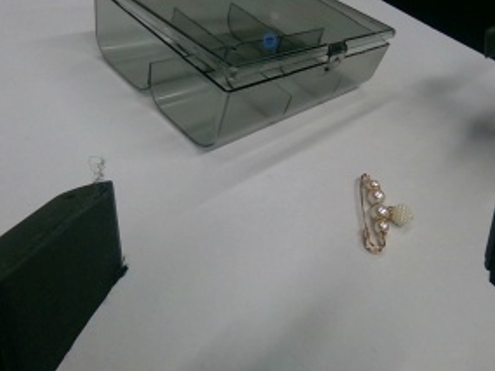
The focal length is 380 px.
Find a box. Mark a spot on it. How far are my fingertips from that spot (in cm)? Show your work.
Where the fingertips would meet: at (301, 195), depth ≈ 11.4 cm
Box: at (219, 66), depth ≈ 18.6 cm
Forward = object depth − fingertip depth = 18.6 − 11.4 = 7.2 cm
Right of the fingertips ≈ -3.4 cm
Down from the fingertips ≈ -5.9 cm
Total distance = √(forward² + right² + down²) = √(7.2² + (-3.4)² + (-5.9)²) = 9.9 cm
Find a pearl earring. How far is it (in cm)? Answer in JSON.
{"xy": [384, 215], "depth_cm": 21.4}
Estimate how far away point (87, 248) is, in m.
0.07
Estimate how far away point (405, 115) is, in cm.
32.1
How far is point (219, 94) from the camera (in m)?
0.19
